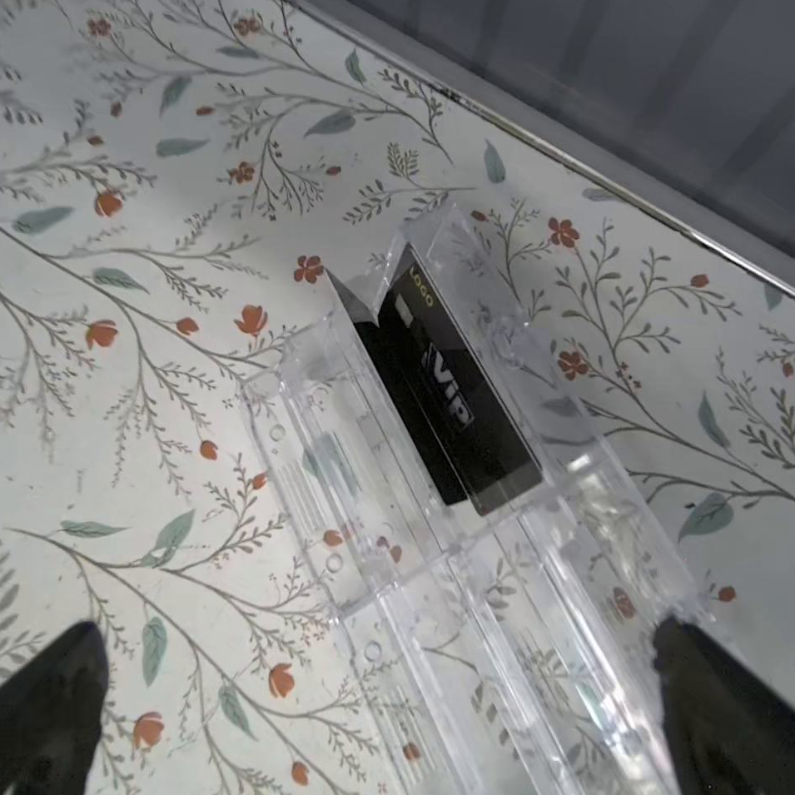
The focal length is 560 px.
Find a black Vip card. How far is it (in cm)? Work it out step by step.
Pixel: (474, 454)
Edge pixels: (385, 295), (502, 503)
Span in the image = sqrt((502 - 385)^2 + (503 - 295)^2) = 239 px
Actual span ≈ 8.4 cm
Depth = focal length * actual span / span in the image = 560 * 8.4 / 239 = 19.7 cm
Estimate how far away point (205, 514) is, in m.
0.26
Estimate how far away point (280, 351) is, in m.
0.29
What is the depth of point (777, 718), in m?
0.08
